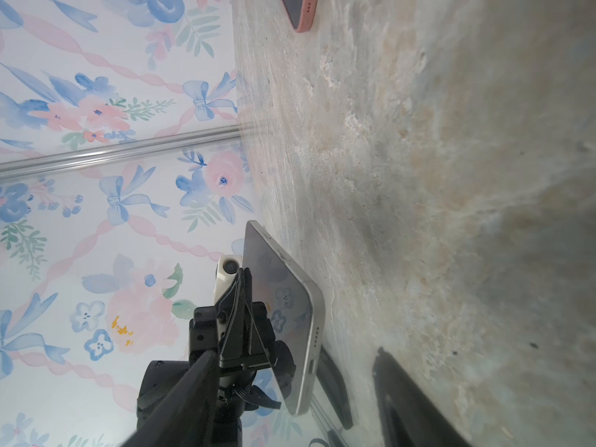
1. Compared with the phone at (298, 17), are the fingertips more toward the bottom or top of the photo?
The fingertips are closer to the bottom edge than the phone at (298, 17).
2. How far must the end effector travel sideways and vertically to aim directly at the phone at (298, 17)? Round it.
Go 0 cm right and 13 cm up.
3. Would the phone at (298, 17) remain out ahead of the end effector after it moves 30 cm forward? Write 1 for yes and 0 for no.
0
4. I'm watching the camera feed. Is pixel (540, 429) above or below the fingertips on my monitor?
Pixel (540, 429) appears below the fingertips in the frame.
